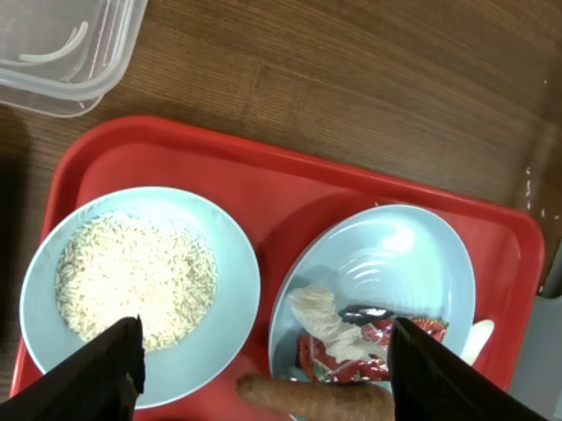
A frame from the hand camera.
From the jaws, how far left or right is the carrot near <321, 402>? 35 millimeters to the right
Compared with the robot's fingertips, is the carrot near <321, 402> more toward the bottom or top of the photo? bottom
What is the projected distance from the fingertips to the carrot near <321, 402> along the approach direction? around 112 millimeters
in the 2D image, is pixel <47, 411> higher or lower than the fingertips lower
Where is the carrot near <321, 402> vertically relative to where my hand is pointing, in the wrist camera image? 170 millimeters down
